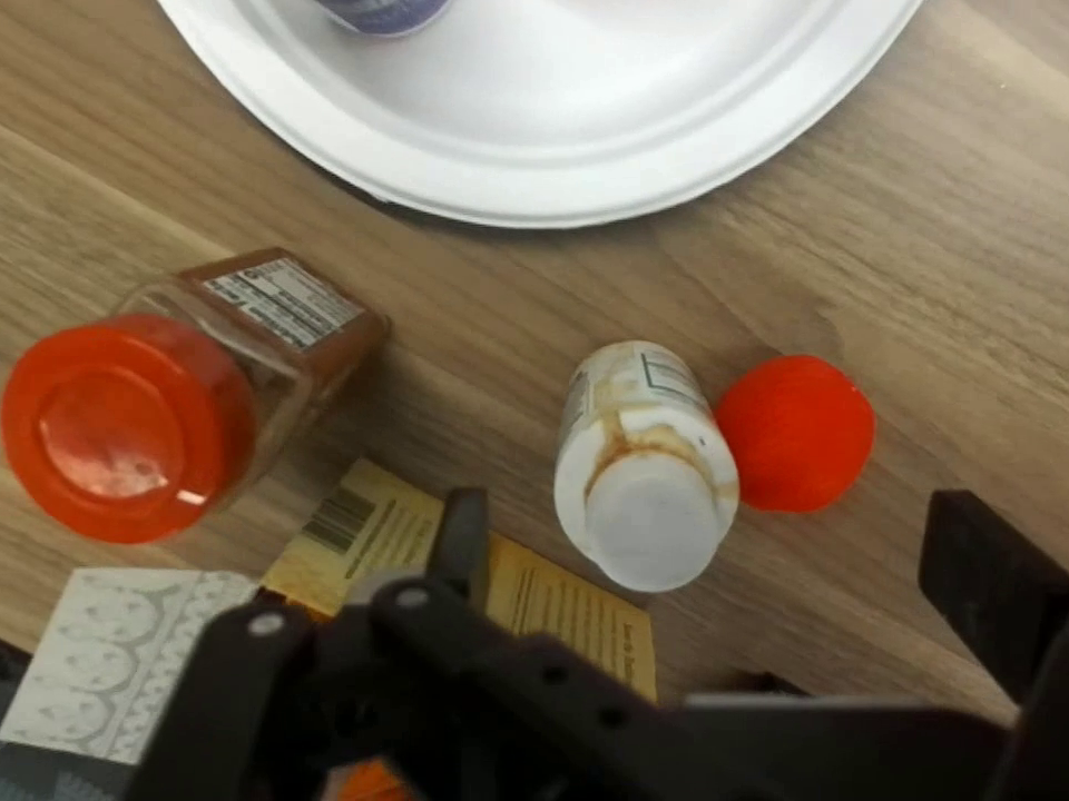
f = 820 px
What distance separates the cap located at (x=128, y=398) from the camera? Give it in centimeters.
Looks like 14.9 cm.

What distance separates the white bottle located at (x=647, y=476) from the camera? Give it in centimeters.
Looks like 17.1 cm.

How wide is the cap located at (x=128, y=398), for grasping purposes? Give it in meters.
About 0.046 m, judging by the image.

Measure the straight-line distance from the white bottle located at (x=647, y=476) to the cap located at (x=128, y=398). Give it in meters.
About 0.101 m, straight-line.

